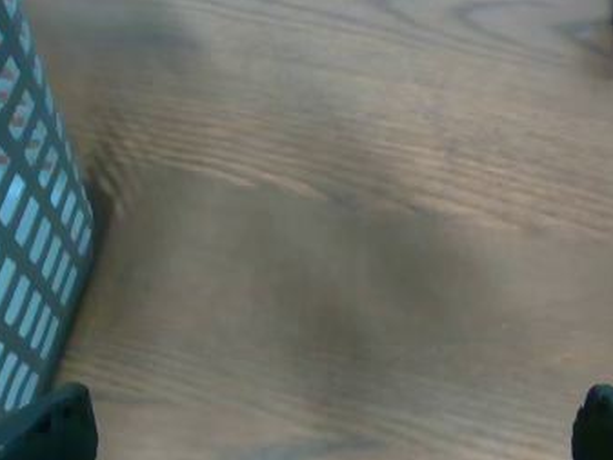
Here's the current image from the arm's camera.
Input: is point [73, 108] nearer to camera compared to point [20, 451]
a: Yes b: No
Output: b
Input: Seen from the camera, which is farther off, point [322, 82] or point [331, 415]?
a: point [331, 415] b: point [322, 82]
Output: b
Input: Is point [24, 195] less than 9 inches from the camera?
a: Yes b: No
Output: b
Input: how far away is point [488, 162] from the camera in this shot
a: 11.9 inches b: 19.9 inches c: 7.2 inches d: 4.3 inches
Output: b
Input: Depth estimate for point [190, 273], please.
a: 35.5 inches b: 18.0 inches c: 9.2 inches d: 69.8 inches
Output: b
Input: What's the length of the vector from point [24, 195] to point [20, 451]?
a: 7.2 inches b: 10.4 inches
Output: b
